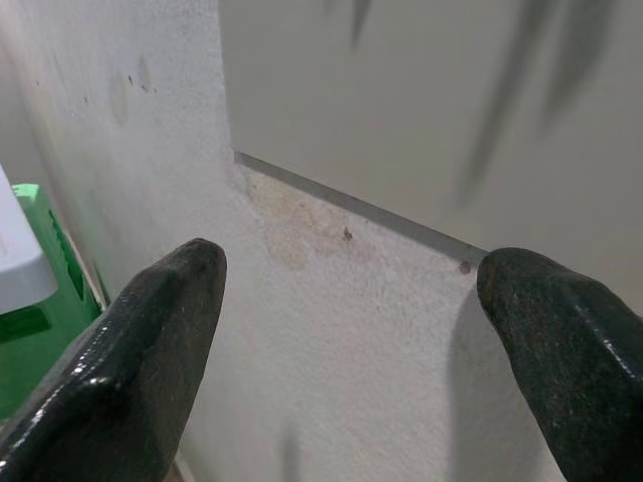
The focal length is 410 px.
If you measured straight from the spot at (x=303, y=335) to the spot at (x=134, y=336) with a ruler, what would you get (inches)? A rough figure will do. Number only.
6
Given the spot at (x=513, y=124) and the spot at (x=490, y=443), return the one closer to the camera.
spot at (x=513, y=124)
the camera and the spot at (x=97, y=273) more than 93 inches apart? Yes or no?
No
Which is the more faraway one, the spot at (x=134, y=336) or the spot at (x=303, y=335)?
spot at (x=303, y=335)
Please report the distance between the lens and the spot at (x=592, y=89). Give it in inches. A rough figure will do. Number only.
3
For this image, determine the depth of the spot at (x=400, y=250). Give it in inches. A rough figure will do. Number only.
5
